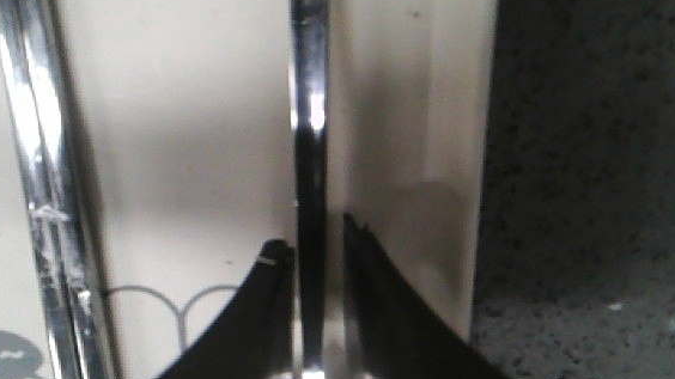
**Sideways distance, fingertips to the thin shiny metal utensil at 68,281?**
2.3 inches left

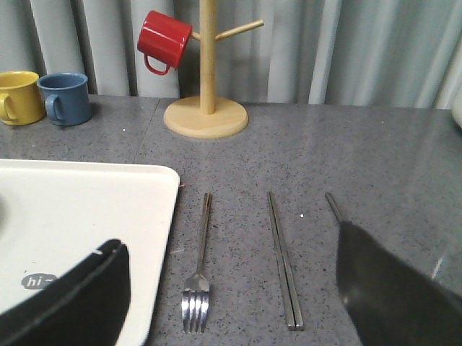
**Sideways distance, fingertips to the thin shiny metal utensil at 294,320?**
2.1 inches right

